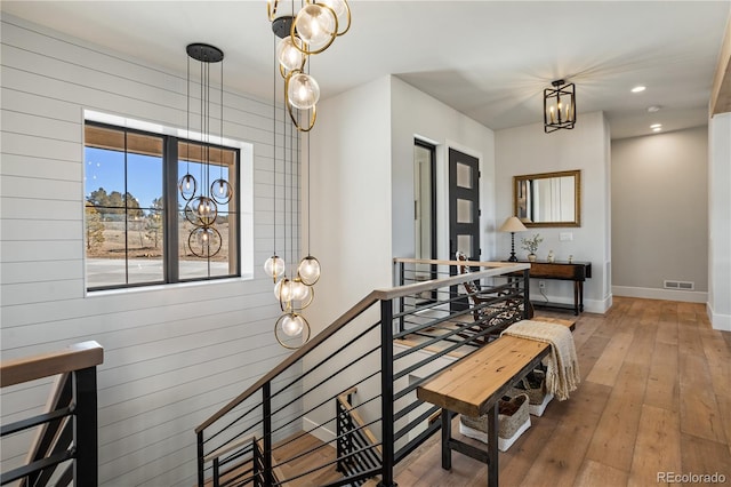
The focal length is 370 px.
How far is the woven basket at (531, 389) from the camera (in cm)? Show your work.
Edges: (511, 390), (546, 390)
Physical size ≈ 24.0 cm
Size in the image = 546 - 511 = 35 px
Depth = focal length · physical size / size in the image = 370 · 24.0 / 35 = 253.7 cm
